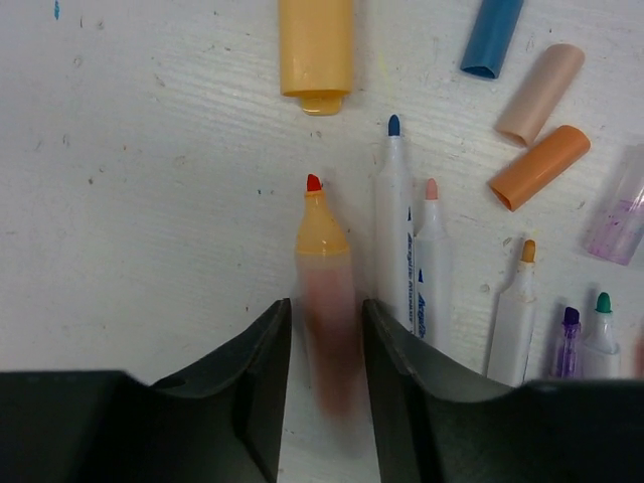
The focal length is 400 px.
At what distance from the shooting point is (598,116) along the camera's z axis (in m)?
0.130

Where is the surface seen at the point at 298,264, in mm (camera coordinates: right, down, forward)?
(-12, 6, 146)

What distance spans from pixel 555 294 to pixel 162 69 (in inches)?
6.55

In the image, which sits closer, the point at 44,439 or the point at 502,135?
the point at 44,439

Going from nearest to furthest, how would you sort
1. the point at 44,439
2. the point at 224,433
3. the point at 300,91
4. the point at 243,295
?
the point at 44,439 < the point at 224,433 < the point at 300,91 < the point at 243,295

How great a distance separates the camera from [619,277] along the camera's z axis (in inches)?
5.42

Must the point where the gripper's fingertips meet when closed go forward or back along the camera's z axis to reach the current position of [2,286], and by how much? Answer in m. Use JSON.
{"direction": "forward", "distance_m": 0.024}

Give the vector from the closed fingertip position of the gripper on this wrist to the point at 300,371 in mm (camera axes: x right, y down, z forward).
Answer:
(-11, 32, 11)

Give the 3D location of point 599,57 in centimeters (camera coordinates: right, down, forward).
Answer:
(8.7, -6.2, 12.7)

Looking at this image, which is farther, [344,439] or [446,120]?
[344,439]

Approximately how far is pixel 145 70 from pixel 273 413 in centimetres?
13.1

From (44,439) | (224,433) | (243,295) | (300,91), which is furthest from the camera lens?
(243,295)

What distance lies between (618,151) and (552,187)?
2.3cm

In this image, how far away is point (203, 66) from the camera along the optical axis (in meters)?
0.144

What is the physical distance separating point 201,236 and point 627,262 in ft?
0.508

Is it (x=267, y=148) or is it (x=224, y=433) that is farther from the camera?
(x=267, y=148)

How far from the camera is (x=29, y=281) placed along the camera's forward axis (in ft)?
0.561

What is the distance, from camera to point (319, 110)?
140mm

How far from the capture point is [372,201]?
14.4cm

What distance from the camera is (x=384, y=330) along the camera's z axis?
113 millimetres

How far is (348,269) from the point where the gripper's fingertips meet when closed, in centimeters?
1.5

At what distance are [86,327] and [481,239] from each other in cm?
16.8

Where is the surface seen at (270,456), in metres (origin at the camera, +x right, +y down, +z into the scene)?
(-0.014, 0.050, 0.095)

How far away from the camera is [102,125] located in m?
0.154

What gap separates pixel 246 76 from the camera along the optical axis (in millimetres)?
143

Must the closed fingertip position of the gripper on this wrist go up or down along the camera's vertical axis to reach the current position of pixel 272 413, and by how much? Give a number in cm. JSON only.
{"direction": "down", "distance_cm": 2.3}

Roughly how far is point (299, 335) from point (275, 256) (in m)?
0.033
